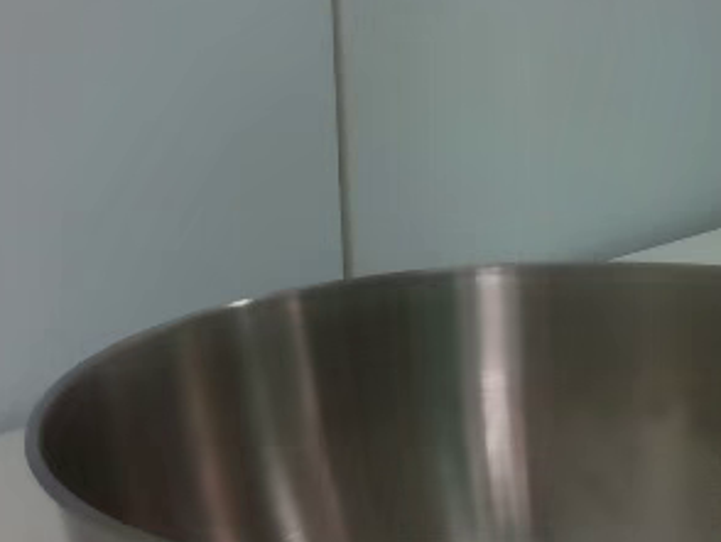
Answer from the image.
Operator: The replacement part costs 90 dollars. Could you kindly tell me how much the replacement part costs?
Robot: 90 dollars
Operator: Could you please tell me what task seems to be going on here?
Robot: Unclear; perhaps approaching a metal container
Operator: I want to know how far the point at [359, 241] is from the point at [526, 18]. [centimetres] Number only.
Robot: 16
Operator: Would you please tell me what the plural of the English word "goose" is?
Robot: Geese
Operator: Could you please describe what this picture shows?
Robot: A large, shiny round metal container with a brushed interior stands in front of a pale blue-grey surface with a narrow vertical seam.
Operator: how far between the point at [474, 290] and the bowl seen at [594, 516]
[centimetres] Number only.
Robot: 7
Operator: Camera-to-point at [474, 290] range, in centimetres? Number only.
Robot: 41
Operator: Which has more distance from the camera: the bowl seen at [594, 516] or the point at [418, 239]?
Robot: point at [418, 239]
